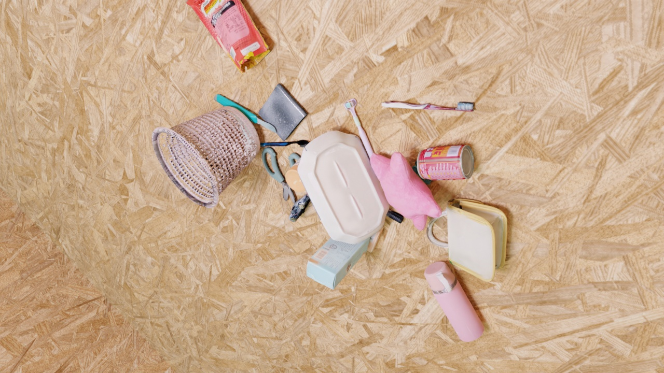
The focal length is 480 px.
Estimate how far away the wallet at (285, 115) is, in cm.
112.4
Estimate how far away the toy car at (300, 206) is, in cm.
124.3
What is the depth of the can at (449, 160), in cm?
92.6
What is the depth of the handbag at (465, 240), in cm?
100.8
